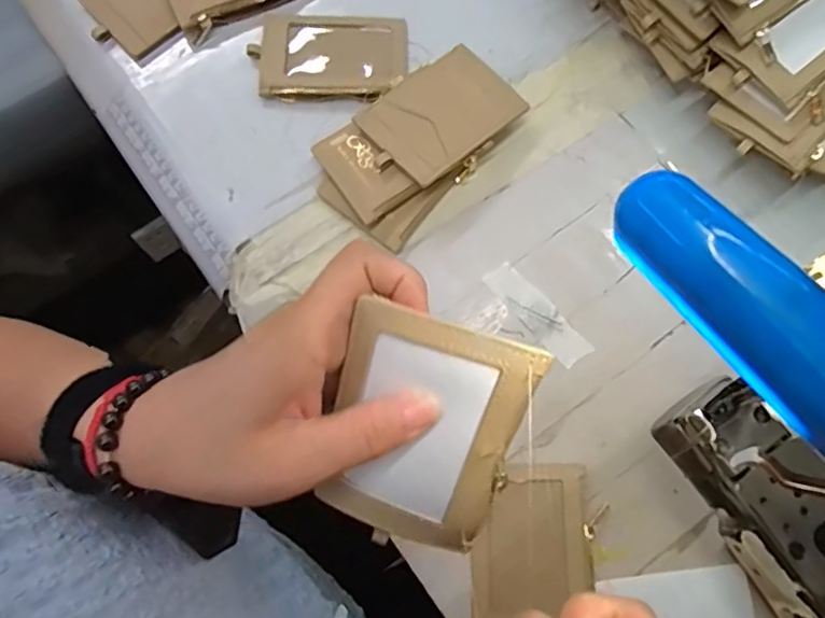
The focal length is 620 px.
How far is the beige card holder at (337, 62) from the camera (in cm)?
47.5
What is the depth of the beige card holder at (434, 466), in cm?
25.0
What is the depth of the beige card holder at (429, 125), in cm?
44.3
